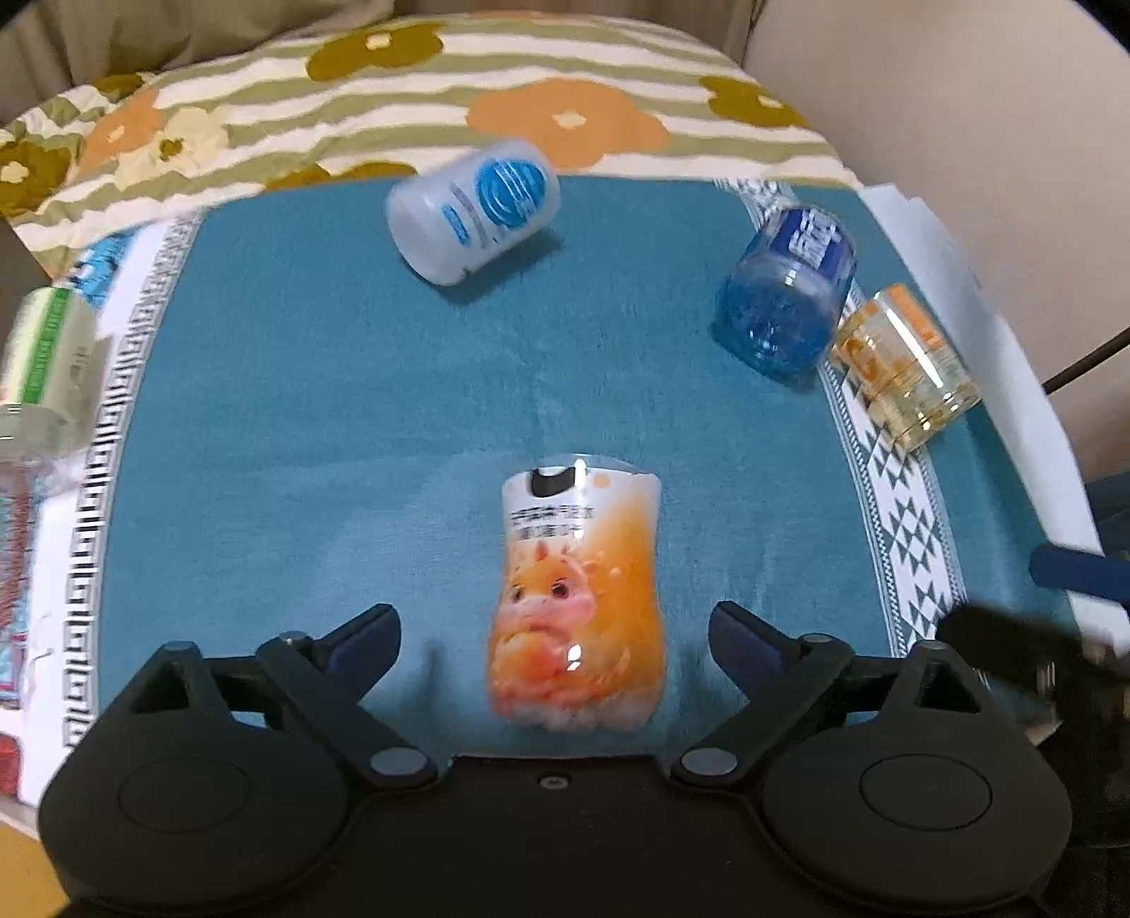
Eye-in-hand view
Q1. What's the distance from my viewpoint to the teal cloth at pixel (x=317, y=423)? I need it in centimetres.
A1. 23.1 cm, roughly.

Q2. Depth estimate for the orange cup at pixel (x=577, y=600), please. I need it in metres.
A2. I'd say 0.155 m.

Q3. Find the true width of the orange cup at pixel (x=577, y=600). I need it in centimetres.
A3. Something like 5.0 cm.

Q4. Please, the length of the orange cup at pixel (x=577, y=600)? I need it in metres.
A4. Approximately 0.085 m.

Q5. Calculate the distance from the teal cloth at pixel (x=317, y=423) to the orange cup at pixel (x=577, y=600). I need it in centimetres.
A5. Best guess: 15.5 cm.

